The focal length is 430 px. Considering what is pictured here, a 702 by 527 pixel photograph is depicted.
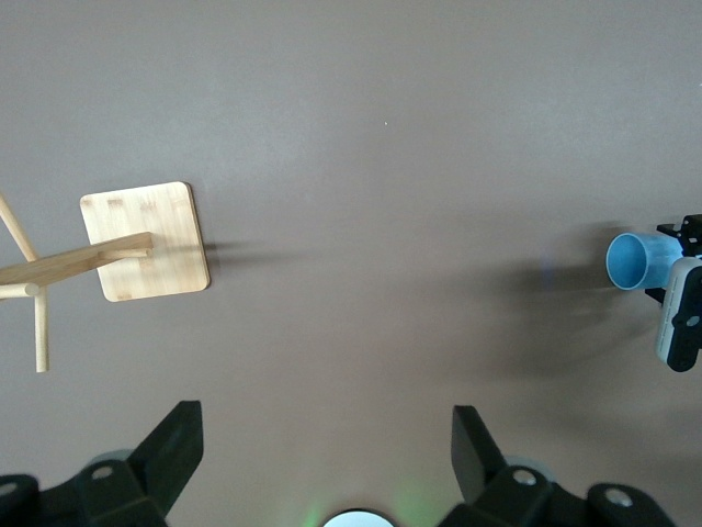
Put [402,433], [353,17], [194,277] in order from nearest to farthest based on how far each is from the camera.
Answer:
[353,17] → [194,277] → [402,433]

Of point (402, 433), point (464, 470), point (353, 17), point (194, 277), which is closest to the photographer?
point (464, 470)

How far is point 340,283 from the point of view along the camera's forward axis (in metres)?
0.635

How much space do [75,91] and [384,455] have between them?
710 millimetres

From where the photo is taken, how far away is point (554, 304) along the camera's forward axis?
63.7 centimetres

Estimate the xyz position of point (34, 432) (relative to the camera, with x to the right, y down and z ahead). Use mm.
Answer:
(-527, 270, 695)

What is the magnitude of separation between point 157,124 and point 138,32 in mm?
119

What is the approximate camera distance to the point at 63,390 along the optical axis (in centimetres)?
67.9

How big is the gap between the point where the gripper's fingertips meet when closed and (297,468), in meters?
0.607

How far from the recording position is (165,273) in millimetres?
624

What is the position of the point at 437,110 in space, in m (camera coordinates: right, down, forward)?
(0.113, -0.216, 0.581)

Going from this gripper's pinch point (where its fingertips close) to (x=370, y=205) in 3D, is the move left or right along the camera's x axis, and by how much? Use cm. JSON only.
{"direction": "right", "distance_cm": 3.3}

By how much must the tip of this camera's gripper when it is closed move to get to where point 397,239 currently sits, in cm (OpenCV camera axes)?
(7.3, -10.3, 45.5)

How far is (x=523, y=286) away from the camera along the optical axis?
63.1 cm

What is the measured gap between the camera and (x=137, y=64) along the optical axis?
0.574 m

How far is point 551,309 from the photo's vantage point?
638 millimetres

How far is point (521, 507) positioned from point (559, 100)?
61.0 centimetres

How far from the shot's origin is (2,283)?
1.112 feet

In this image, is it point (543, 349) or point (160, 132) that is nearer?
point (160, 132)

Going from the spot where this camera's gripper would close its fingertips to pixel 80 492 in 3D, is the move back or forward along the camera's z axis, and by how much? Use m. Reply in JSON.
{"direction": "back", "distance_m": 0.065}

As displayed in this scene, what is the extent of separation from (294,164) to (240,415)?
15.95 inches

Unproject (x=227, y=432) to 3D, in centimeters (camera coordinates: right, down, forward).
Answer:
(-20.7, 26.7, 69.0)

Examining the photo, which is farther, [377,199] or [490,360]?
[490,360]

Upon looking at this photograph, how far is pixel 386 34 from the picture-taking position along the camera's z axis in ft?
1.843

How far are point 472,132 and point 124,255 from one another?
0.474 meters

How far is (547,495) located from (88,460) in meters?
0.825

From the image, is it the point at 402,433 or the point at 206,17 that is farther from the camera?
the point at 402,433
